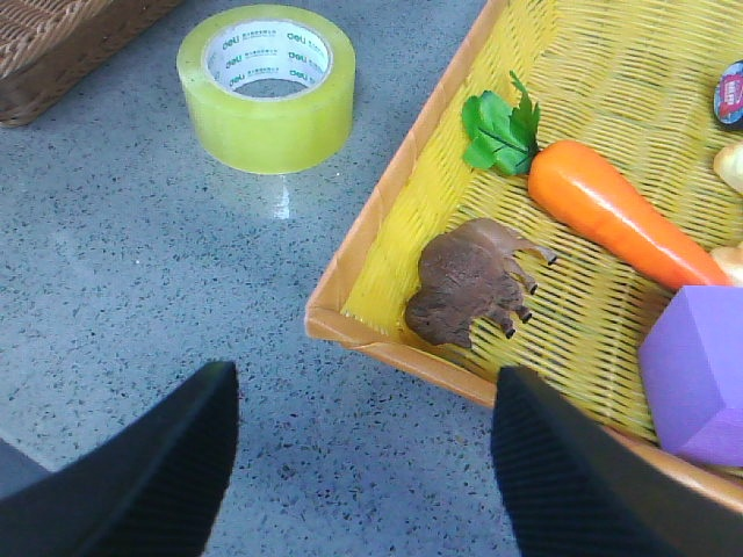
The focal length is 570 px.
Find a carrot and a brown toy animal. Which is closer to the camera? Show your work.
Carrot: pixel (614, 219), depth ≈ 31.4 cm
Brown toy animal: pixel (469, 281), depth ≈ 27.8 cm
Depths: 27.8 < 31.4
Closer: brown toy animal
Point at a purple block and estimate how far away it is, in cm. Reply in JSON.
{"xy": [697, 371], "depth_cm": 23.5}
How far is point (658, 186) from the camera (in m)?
0.372
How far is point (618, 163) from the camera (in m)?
0.382
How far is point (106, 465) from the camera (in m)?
0.079
